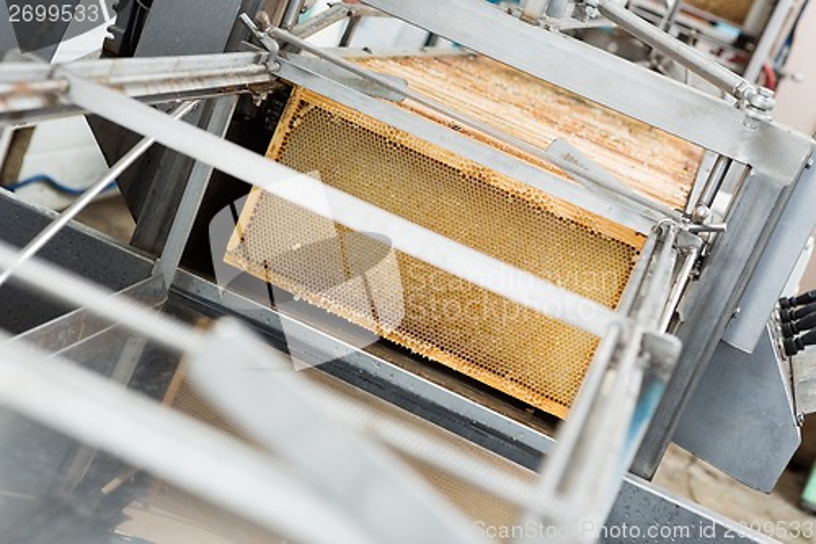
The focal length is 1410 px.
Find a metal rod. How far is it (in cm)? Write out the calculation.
Pixel: (456, 116)
Edges: (270, 31), (674, 214)
Span in the image = √((674 - 270)² + (214 - 31)²) = 444 px
Physical span ≈ 47.1 cm
Depth = focal length · physical span / span in the image = 1410 · 47.1 / 444 = 149.6 cm
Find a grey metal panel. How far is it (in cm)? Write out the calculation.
Pixel: (714, 304)
Edges: (638, 474), (769, 177)
Span in the image = √((769 - 638)² + (474 - 177)²) = 325 px
Physical span ≈ 34.7 cm
Depth = focal length · physical span / span in the image = 1410 · 34.7 / 325 = 150.5 cm
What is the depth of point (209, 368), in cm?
90.3
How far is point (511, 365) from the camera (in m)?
1.60
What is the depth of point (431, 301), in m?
1.61
